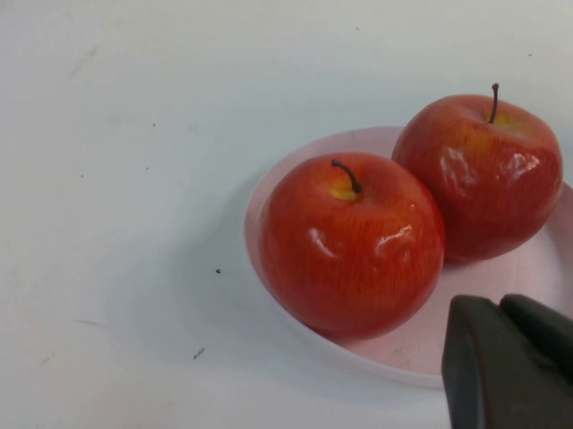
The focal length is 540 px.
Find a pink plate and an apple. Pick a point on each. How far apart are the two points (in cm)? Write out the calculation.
Pink plate: pixel (535, 270), depth ≈ 27.9 cm
Apple: pixel (353, 236), depth ≈ 20.1 cm
Offset across the image ≈ 10.5 cm
Depth offset = 27.9 - 20.1 = 7.8 cm
Straight-line distance = sqrt(offset across the image^2 + depth offset^2) = sqrt(10.5^2 + 7.8^2) = 13.1 cm
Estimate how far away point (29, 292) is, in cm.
27.7
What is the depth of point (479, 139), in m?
0.230
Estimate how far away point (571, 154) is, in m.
0.360
